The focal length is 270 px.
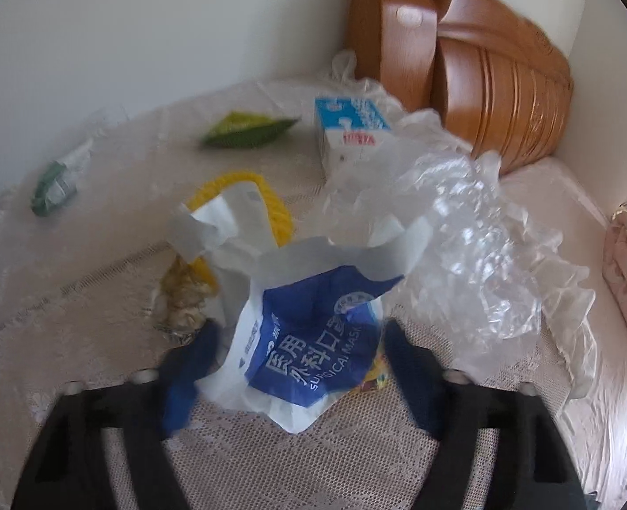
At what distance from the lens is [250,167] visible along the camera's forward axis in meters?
0.247

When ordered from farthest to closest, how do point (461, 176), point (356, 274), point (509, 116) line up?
1. point (509, 116)
2. point (461, 176)
3. point (356, 274)

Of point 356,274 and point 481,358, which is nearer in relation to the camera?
point 356,274

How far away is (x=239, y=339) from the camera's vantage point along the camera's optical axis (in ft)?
0.280

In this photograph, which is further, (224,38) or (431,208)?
(224,38)

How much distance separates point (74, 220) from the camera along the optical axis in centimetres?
20.2

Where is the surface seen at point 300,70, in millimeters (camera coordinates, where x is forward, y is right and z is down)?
(403, -19, -325)

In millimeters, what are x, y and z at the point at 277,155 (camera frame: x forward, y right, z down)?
(258, -35, -99)

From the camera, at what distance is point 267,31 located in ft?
1.044

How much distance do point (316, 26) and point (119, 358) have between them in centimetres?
51.8

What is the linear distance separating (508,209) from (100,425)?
1.142 ft

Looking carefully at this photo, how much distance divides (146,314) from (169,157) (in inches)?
7.10

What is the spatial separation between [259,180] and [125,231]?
13.4 centimetres

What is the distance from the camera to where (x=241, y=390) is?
0.091 m

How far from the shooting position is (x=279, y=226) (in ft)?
0.553

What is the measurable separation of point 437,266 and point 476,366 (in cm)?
10.3

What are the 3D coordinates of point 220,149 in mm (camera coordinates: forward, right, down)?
(263, -98, -112)

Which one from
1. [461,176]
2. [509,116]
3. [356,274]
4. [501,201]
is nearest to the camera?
[356,274]

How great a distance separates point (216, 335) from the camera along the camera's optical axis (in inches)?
3.67

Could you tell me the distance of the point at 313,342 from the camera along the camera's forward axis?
0.107 metres

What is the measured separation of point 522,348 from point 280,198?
0.244m

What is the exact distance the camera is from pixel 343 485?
116 millimetres
